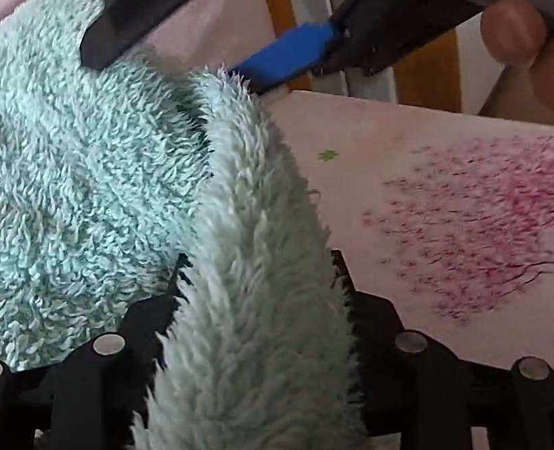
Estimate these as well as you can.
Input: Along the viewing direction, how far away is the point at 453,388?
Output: 7cm
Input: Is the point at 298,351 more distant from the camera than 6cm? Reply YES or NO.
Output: YES
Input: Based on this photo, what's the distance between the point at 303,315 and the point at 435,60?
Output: 174cm
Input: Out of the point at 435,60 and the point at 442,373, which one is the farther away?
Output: the point at 435,60
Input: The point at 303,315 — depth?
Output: 7cm
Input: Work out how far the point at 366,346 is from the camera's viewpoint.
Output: 8cm
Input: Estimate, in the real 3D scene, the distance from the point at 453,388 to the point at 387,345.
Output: 2cm
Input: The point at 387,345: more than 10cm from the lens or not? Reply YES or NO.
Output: NO
